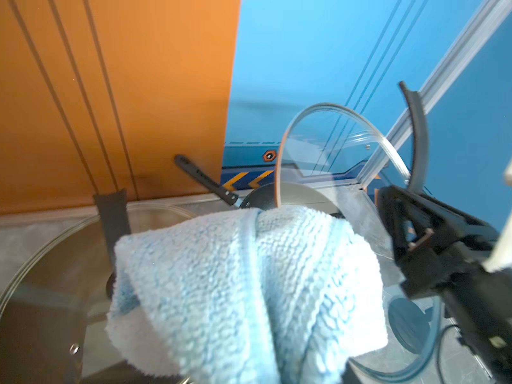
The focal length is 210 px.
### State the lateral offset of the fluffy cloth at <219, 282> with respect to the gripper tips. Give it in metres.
Left: 0.023 m

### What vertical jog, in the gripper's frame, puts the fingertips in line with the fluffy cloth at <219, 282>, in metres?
Up: 0.029 m

